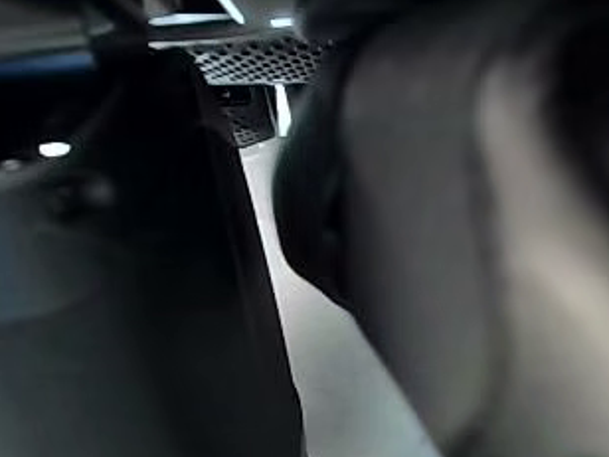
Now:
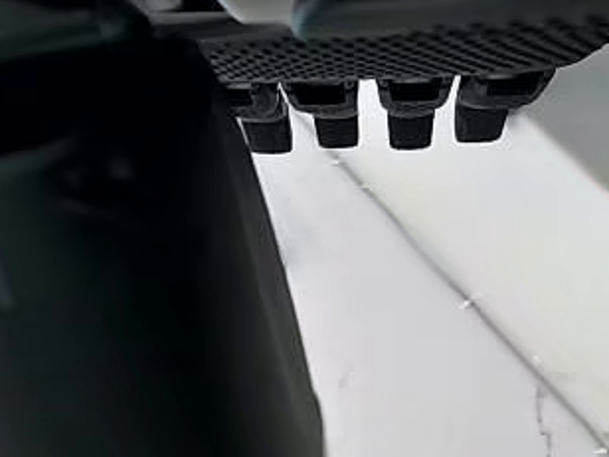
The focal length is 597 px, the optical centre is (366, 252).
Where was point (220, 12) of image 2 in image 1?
on the gripper
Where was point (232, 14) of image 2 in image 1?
on the gripper
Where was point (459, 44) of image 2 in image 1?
on the gripper
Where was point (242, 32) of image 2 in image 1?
on the gripper
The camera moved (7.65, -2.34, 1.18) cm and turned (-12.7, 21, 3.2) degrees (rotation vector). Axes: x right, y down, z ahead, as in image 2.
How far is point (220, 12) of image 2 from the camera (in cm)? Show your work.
Match in image 1: it moves with the camera, so can't triangulate
Depth by eye ≈ 6.9 cm
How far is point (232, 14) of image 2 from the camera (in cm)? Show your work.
Match in image 1: it moves with the camera, so can't triangulate
Depth by eye ≈ 6.8 cm
